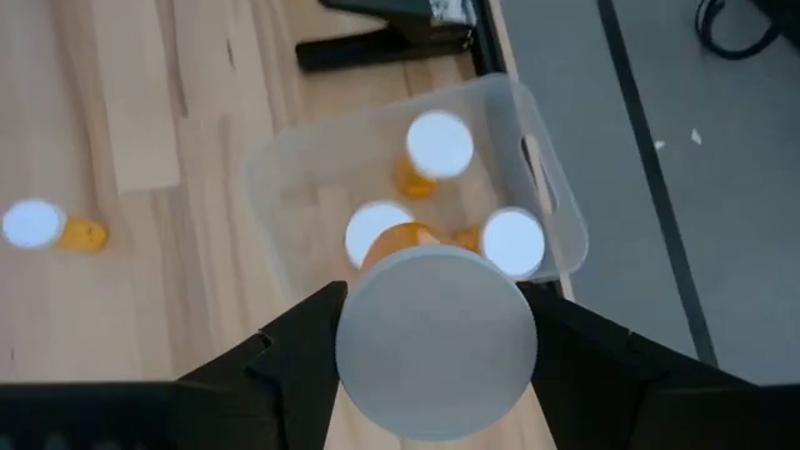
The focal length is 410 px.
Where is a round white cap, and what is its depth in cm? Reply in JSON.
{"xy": [513, 238], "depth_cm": 26.4}
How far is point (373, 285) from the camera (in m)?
0.084
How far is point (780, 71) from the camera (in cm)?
162.4
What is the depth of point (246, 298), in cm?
29.1
